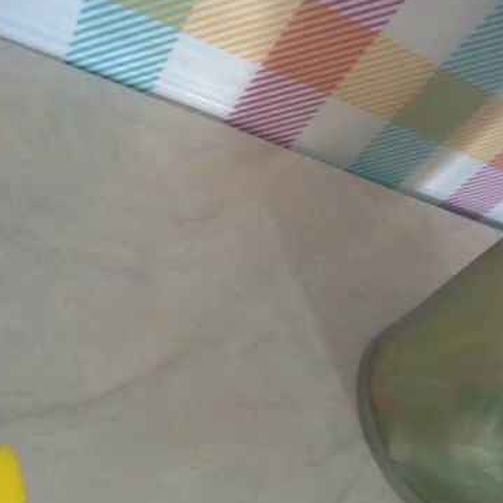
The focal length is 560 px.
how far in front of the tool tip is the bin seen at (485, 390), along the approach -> That'd be 251 millimetres.
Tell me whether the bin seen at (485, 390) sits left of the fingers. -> No
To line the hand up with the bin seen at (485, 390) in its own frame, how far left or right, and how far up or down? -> You'd move 138 millimetres right and 185 millimetres down.
